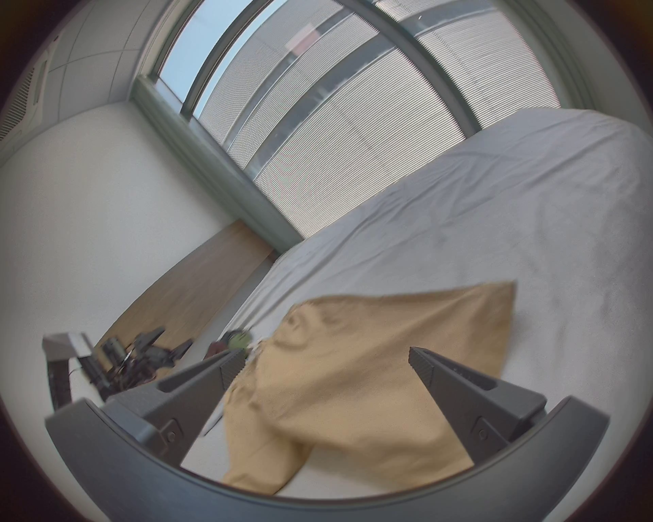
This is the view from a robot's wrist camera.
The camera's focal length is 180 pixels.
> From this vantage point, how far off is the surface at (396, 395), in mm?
about 123 mm
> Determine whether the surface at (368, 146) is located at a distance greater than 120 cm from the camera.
no
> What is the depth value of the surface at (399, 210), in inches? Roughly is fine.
about 21 in
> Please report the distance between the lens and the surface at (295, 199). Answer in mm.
about 1285 mm
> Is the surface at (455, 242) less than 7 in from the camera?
no
